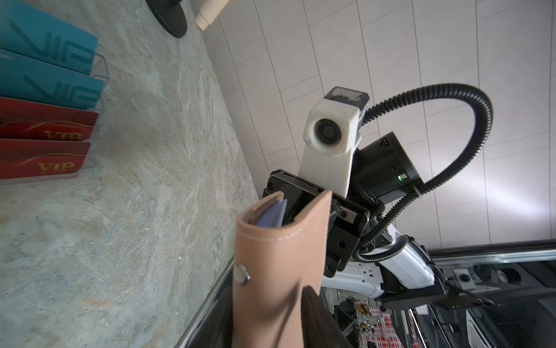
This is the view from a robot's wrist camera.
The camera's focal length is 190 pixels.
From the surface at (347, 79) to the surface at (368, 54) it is 3.1 inches.
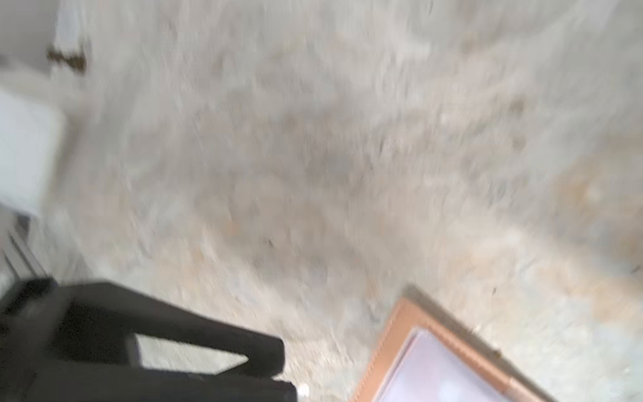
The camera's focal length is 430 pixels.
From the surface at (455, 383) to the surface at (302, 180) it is 5.2 inches.
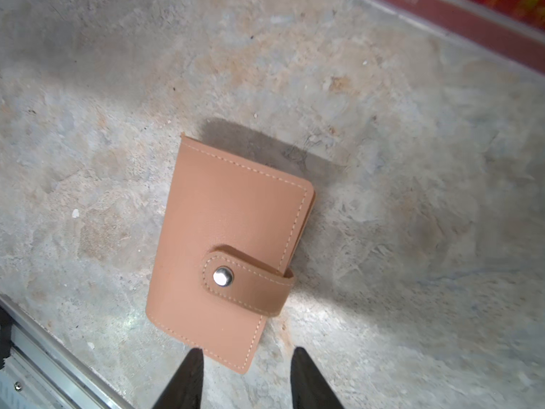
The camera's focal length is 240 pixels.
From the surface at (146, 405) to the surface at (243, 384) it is 4.0 inches.
